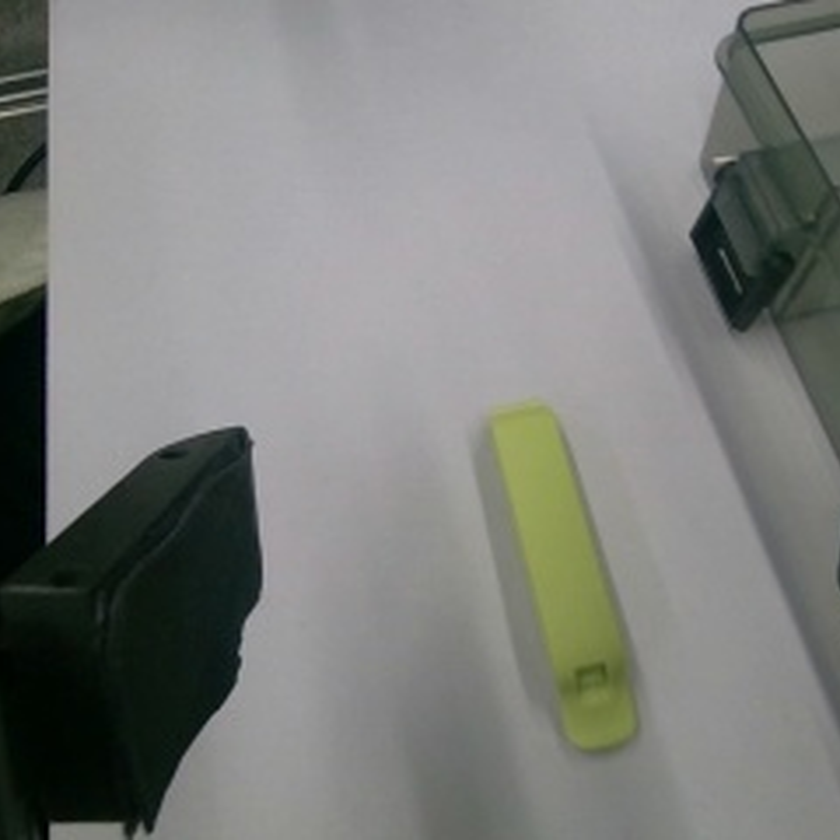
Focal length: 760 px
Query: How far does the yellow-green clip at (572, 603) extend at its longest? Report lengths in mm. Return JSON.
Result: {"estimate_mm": 67}
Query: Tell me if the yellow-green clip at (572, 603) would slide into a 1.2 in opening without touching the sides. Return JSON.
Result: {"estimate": true}
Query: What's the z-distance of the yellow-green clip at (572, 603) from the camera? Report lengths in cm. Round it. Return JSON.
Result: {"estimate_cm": 14}
